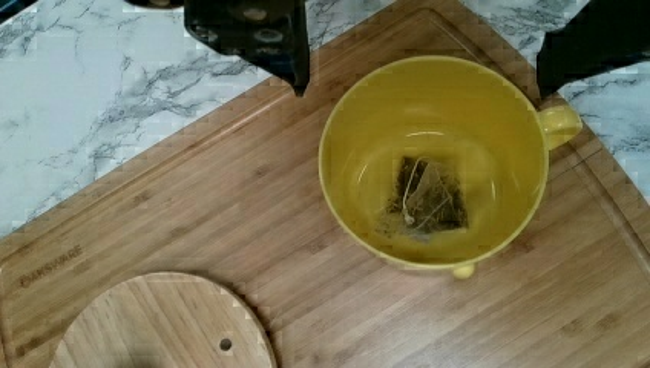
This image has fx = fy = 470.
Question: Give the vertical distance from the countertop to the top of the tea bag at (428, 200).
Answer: 1.2 inches

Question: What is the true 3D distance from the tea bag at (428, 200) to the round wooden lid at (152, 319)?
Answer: 7.1 inches

